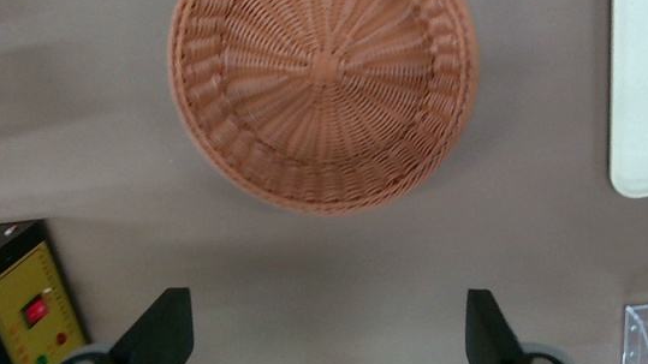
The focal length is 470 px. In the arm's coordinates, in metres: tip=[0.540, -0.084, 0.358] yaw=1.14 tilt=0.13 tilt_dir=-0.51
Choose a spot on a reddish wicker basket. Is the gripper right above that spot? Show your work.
Reddish wicker basket: pixel (322, 63)
Going straight down, the gripper lands at: (357, 100)
Gap right in the picture ≈ -0.035 m
Gap up in the picture ≈ 0.041 m
Picture right, in the arm's axes = (cos(yaw), sin(yaw)) = (cos(1.14), sin(1.14)) = (0.418, 0.909)
Picture up, in the arm's axes = (-sin(yaw), cos(yaw)) = (-0.909, 0.418)
Move = gap right × picture right + gap up × picture up = -0.035 × (0.418, 0.909) + 0.041 × (-0.909, 0.418) = (-0.052, -0.015) m
New position = tip + move = (0.540, -0.084) + (-0.052, -0.015) = (0.488, -0.099) m
Length of the move = √((-0.052)² + (-0.015)²) = 0.054 m
Lined up (within 0.02 m)? 0.054 ≥ 0.02, so no
